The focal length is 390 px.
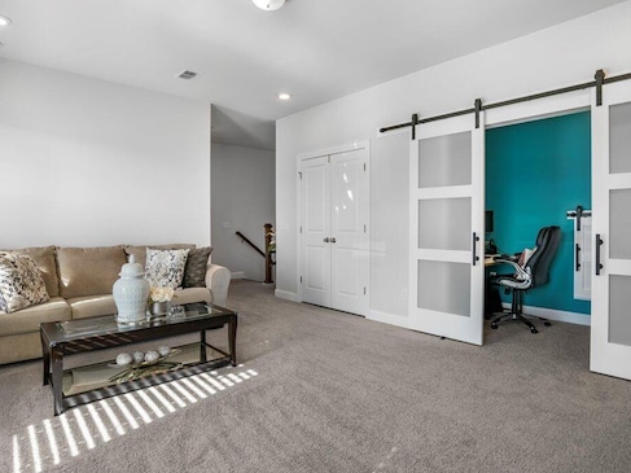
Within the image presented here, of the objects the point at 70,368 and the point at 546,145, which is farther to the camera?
the point at 546,145

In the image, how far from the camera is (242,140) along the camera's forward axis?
25.3 feet

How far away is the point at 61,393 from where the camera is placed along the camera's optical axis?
249cm

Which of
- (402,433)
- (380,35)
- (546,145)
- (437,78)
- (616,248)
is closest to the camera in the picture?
(402,433)

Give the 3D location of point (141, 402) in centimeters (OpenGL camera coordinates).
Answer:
(-111, -106, -260)

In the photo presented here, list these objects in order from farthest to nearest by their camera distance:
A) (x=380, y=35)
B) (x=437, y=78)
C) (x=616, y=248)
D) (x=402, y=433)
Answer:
(x=437, y=78) > (x=380, y=35) > (x=616, y=248) > (x=402, y=433)

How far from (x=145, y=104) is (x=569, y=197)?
17.5 feet

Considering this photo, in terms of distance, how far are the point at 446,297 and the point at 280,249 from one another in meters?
2.95

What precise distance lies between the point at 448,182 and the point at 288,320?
95.8 inches

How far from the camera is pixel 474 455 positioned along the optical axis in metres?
1.90

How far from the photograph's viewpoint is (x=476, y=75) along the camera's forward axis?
11.9 ft

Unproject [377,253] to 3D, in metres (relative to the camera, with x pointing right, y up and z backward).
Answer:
(0.76, -0.20, -4.63)

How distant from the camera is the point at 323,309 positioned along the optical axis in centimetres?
531

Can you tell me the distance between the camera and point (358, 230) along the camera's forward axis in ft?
15.9

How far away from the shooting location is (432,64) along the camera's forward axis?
155 inches

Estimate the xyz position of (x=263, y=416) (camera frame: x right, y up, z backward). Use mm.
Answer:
(-300, -1070, -2361)

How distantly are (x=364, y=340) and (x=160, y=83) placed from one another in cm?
376

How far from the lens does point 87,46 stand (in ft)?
12.2

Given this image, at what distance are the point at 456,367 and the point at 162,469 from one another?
7.26ft

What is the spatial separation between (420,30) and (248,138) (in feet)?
15.7

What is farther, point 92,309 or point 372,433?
point 92,309

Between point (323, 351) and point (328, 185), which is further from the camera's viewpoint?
point (328, 185)

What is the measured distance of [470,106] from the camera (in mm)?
3659
